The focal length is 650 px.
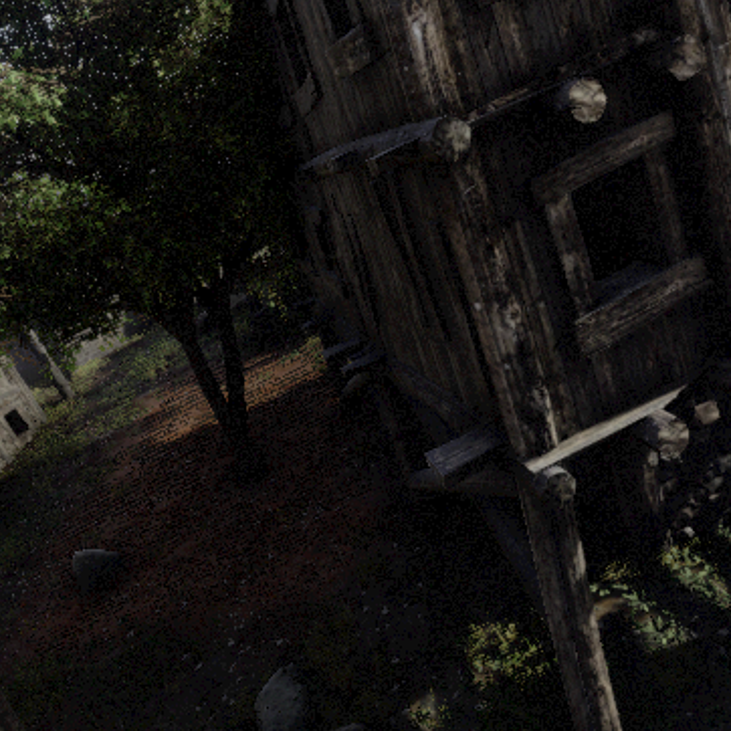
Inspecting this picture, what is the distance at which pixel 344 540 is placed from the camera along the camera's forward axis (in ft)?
37.0

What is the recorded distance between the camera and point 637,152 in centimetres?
522

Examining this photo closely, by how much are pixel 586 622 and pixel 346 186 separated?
5249mm

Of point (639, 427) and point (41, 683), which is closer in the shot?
point (639, 427)

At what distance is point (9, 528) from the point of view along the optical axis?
1587 centimetres

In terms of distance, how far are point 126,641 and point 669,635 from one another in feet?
27.1

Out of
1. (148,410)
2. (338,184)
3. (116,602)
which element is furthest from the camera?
(148,410)

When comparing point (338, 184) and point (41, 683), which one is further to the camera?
point (41, 683)

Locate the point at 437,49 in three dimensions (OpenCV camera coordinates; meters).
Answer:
(0.51, -2.31, 4.64)

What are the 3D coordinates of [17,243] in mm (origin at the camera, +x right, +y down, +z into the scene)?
(-4591, -1616, 8174)

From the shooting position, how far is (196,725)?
349 inches

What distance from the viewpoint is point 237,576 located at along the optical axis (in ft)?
37.5

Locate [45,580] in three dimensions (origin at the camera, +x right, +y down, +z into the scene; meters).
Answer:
(-6.63, 4.40, 13.18)

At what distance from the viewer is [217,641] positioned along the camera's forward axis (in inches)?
402

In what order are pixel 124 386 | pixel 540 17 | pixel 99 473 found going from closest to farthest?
pixel 540 17 → pixel 99 473 → pixel 124 386

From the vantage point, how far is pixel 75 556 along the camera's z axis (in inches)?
499

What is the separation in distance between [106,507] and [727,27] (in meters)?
15.1

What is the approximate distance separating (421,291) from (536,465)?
6.92 feet

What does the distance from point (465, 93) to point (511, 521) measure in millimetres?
4776

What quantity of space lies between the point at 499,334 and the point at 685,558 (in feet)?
17.2

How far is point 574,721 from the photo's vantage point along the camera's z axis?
21.3 ft

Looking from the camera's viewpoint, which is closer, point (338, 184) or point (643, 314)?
point (643, 314)

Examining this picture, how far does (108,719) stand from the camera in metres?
9.52
